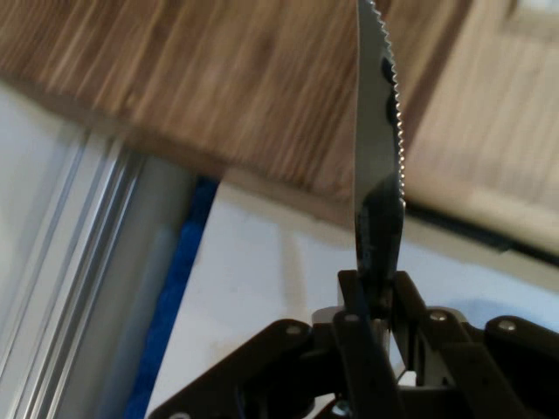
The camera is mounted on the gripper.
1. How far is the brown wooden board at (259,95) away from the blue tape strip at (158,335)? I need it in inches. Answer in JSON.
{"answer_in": 18.3}
